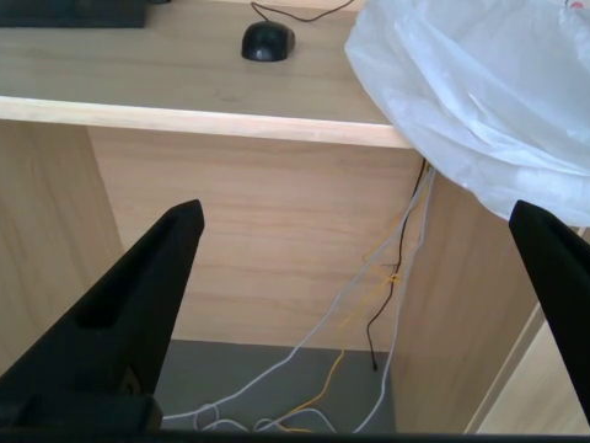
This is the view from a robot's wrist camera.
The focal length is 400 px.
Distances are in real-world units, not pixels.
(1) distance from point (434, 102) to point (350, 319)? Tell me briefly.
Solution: ~85.7 cm
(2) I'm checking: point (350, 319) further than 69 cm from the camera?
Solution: yes
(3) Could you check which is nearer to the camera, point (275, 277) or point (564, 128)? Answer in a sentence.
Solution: Point (564, 128) is in front.
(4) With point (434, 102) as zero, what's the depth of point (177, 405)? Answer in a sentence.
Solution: My estimate is 77.8 cm.
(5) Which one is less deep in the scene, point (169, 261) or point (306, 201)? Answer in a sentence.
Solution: It's point (169, 261).
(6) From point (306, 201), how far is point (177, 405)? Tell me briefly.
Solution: Roughly 64.2 cm.
